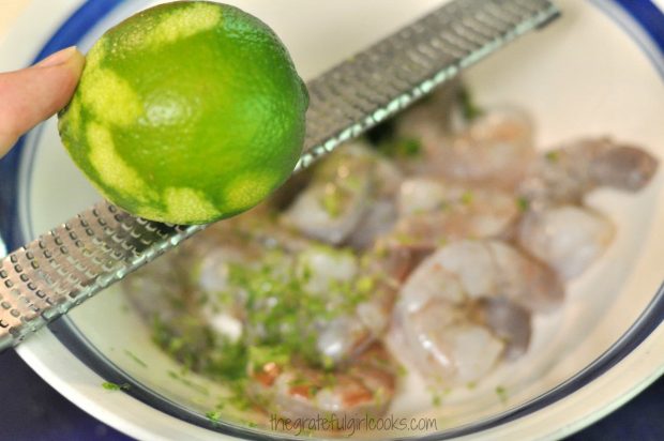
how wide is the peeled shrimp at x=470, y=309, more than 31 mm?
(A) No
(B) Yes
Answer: (B) Yes
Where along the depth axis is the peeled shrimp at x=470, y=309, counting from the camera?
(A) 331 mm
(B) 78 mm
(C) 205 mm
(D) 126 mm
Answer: (A) 331 mm
